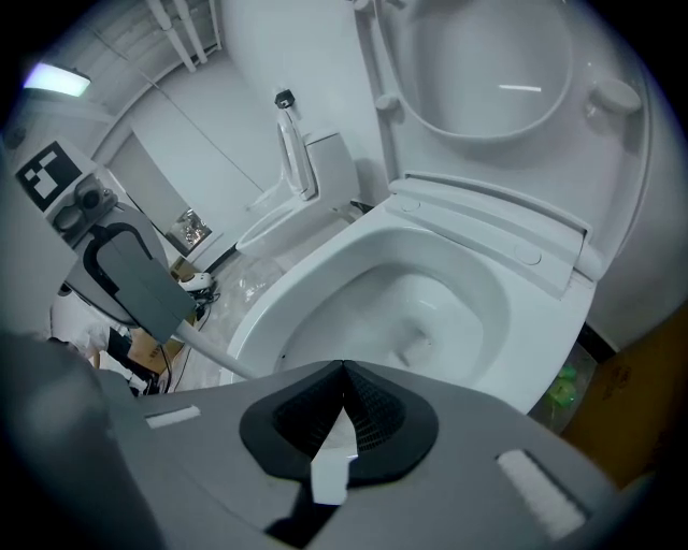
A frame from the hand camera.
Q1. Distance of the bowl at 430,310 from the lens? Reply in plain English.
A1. Along the camera's viewing axis, the bowl at 430,310 is 31.8 cm out.

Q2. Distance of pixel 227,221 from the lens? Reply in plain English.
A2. Along the camera's viewing axis, pixel 227,221 is 202.7 cm out.

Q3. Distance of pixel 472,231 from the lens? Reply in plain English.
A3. Along the camera's viewing axis, pixel 472,231 is 17.2 cm out.

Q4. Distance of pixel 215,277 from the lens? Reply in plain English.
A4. Along the camera's viewing axis, pixel 215,277 is 196.0 cm out.

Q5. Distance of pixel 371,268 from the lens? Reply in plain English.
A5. Along the camera's viewing axis, pixel 371,268 is 33.0 cm out.

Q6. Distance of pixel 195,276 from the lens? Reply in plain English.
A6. Along the camera's viewing axis, pixel 195,276 is 151.6 cm out.

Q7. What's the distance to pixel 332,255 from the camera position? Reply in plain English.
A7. The distance between the lens and pixel 332,255 is 28.6 cm.

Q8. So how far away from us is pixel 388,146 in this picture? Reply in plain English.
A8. From the viewpoint of this photo, pixel 388,146 is 25.9 cm away.

